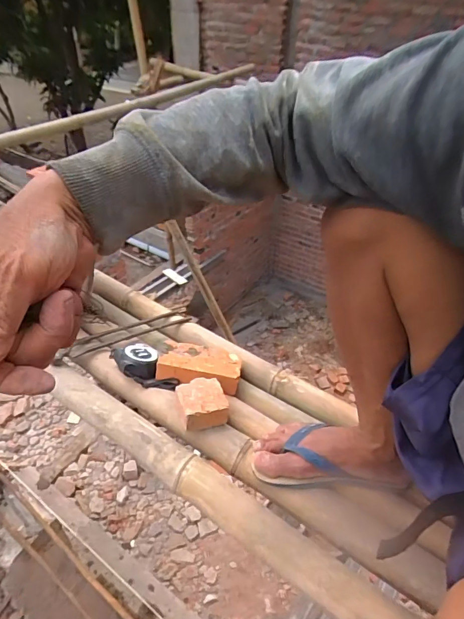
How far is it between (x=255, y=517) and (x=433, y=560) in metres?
0.253

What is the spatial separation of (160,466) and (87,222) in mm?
479

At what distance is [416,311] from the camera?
36.2 cm

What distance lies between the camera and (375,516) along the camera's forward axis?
564 mm

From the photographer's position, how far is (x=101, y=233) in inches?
11.51

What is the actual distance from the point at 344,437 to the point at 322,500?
0.330ft

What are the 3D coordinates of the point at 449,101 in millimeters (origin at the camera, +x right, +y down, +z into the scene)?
(133, -127, 239)

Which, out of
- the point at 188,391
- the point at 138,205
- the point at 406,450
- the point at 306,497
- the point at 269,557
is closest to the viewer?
the point at 138,205

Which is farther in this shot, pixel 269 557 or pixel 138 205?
pixel 269 557

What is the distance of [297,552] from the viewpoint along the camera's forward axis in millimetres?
541

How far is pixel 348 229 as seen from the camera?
1.180ft

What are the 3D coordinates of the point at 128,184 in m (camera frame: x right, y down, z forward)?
(-0.075, -0.091, 0.283)

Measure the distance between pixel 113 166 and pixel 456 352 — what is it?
33.9cm

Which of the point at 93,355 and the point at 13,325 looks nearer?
the point at 13,325

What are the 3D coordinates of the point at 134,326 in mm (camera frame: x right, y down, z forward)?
(-223, 38, 892)

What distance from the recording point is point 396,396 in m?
0.398

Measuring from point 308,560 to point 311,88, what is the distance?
56.6cm

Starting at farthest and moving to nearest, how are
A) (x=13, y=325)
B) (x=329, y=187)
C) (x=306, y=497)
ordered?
1. (x=306, y=497)
2. (x=329, y=187)
3. (x=13, y=325)

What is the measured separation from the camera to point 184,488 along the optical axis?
61.4 centimetres

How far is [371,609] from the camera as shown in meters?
0.495

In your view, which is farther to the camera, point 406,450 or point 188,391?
point 188,391

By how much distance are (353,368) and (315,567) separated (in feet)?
0.902

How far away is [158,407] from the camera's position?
73.4 centimetres
